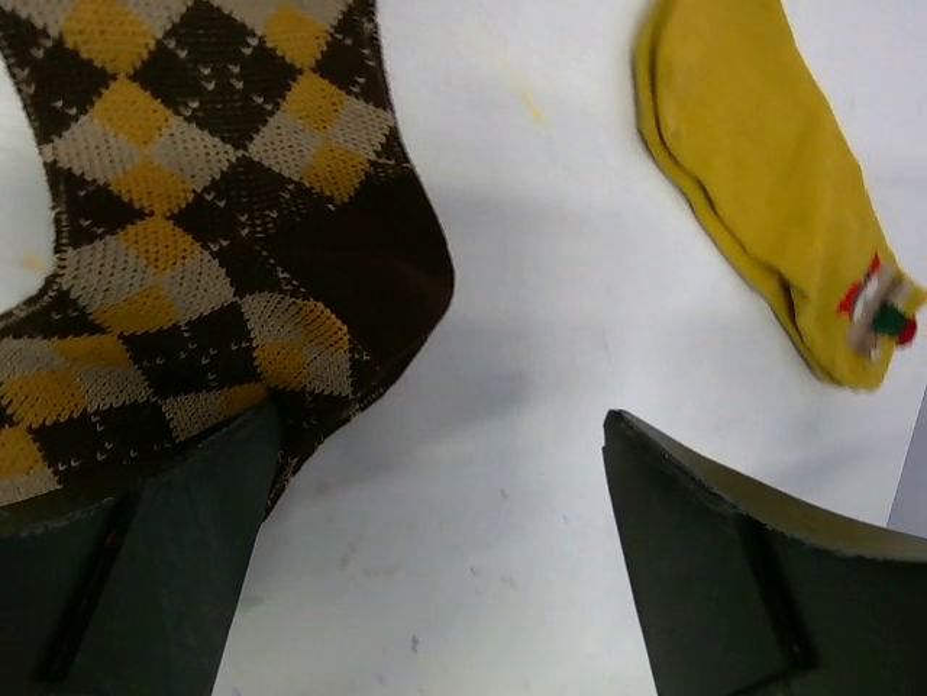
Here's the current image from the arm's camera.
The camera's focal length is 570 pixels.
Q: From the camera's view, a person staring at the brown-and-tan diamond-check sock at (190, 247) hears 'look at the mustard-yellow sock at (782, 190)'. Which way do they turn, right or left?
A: right
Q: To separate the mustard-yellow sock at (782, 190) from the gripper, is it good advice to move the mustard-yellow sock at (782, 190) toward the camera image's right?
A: yes
